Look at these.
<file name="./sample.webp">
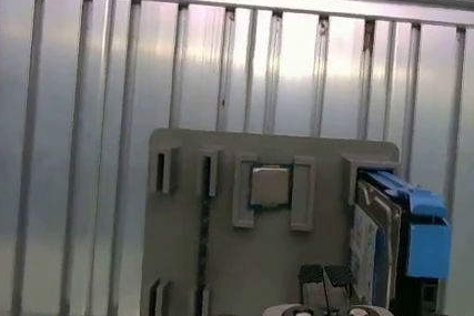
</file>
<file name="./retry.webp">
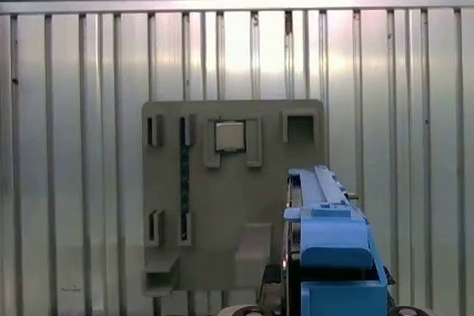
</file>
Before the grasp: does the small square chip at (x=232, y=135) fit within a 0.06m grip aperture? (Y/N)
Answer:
Y.
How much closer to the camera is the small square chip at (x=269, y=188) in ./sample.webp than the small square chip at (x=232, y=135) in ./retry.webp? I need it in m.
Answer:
0.141
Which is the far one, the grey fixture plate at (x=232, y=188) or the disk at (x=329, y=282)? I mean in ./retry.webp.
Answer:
grey fixture plate
